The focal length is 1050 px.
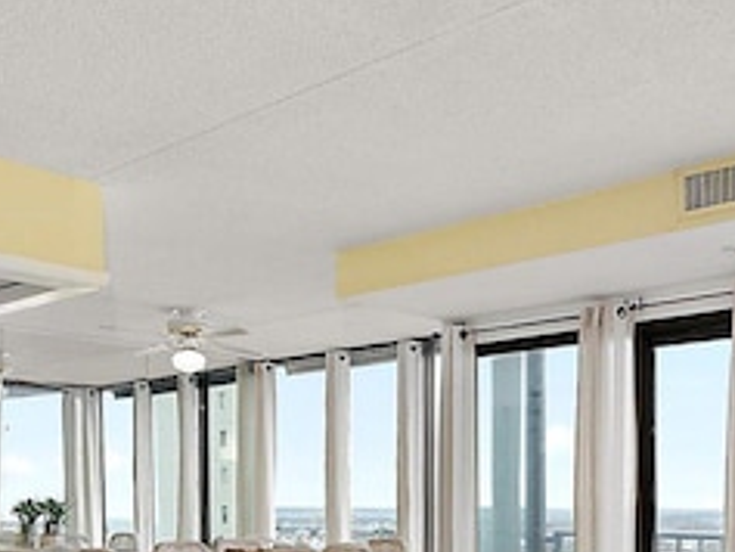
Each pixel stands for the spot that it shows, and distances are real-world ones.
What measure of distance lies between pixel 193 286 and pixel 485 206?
245 cm

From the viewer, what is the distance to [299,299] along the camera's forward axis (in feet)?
23.4

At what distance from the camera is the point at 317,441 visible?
361 inches

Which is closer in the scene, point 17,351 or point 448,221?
point 448,221

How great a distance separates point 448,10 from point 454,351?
3.82 meters

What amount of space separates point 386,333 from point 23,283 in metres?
3.86

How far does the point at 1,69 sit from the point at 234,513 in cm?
697

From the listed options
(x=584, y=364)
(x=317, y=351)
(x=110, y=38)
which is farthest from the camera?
(x=317, y=351)

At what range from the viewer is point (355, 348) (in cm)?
893

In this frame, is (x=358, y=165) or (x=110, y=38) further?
(x=358, y=165)

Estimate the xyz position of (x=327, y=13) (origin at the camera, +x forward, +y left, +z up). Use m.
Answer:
(3.11, 0.11, 0.72)

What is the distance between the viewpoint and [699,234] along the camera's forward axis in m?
4.51

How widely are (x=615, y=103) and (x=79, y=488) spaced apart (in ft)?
29.8

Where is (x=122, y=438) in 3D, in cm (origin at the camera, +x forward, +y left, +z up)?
(1126, 263, -177)

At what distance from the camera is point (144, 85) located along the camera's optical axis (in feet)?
12.0

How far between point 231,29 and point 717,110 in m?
1.74

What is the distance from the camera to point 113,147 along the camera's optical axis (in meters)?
4.29

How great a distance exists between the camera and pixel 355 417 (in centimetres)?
892

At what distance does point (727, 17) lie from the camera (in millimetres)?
3101

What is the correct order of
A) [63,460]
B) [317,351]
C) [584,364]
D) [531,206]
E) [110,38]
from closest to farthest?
1. [110,38]
2. [531,206]
3. [584,364]
4. [317,351]
5. [63,460]

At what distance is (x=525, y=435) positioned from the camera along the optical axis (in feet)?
21.6

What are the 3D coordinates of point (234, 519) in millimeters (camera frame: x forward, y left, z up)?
(9865, 1271, -2329)
